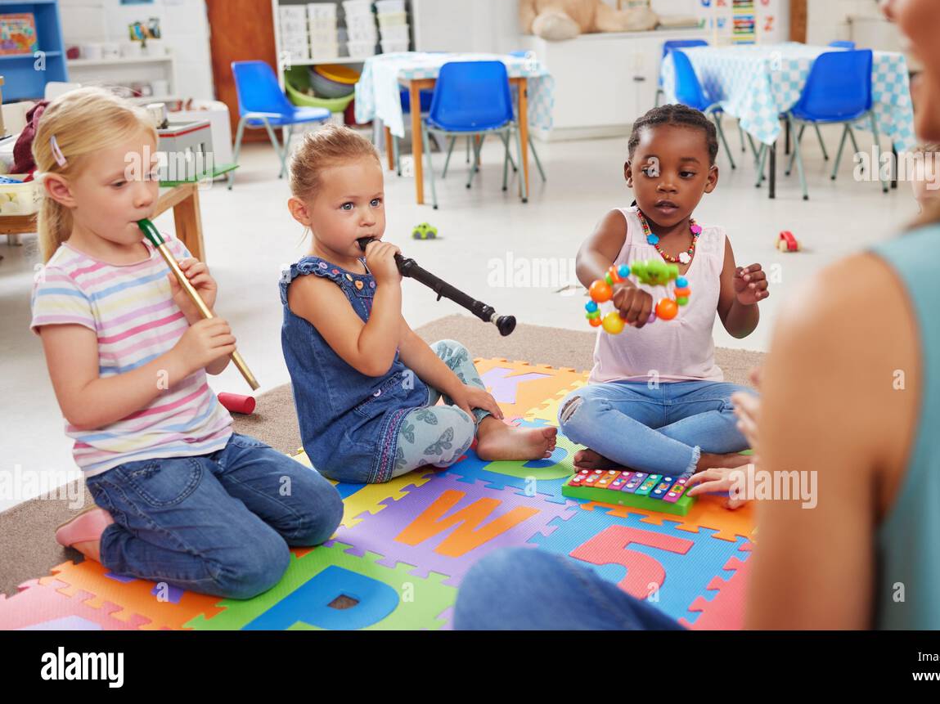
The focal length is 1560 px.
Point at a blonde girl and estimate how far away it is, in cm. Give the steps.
Position in the image: (150, 377)
Edge pixels: (56, 100), (227, 594)
Span in pixels = √((227 − 56)² + (594 − 100)²) = 523 px
True span ≈ 76.7 cm
Distance from the camera = focal length × true span / span in pixels = 1560 × 76.7 / 523 = 228.8 cm
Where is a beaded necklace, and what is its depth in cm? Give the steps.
Position in the image: (658, 240)
Edge pixels: (635, 212), (694, 251)
Span in pixels = √((694 − 635)² + (251 − 212)²) = 71 px
True span ≈ 12.3 cm
Distance from the camera = focal length × true span / span in pixels = 1560 × 12.3 / 71 = 270.3 cm
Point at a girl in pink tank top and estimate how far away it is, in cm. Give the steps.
Position in the image: (663, 356)
Edge pixels: (654, 471), (680, 108)
Span in pixels = √((680 − 654)² + (471 − 108)²) = 364 px
True span ≈ 62.8 cm
Distance from the camera = focal length × true span / span in pixels = 1560 × 62.8 / 364 = 269.1 cm
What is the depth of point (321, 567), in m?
2.361
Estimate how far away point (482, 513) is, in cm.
250.2
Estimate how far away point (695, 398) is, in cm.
268.0
